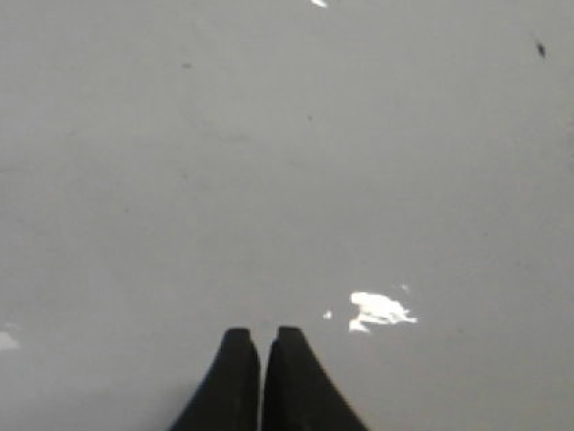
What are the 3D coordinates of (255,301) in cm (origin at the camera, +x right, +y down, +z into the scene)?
(-0.7, 1.9, 14.7)

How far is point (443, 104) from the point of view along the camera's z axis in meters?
0.148

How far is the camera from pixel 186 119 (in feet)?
0.492

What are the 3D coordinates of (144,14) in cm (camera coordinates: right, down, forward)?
(-3.3, -4.7, 15.1)

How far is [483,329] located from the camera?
14.6 cm

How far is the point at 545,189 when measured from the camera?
14.7 centimetres

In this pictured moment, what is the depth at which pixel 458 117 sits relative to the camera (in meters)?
0.148

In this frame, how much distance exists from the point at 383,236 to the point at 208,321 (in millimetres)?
43

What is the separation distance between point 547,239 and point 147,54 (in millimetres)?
98

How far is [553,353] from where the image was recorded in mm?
145

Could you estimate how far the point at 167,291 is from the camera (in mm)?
148

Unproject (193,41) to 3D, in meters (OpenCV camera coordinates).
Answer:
(-0.022, -0.040, 0.151)

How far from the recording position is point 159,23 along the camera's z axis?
0.496 ft

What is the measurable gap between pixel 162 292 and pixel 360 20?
2.99 inches

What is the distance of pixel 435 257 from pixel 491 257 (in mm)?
12

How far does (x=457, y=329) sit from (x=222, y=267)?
52 millimetres

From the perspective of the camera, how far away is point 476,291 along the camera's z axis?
146 mm
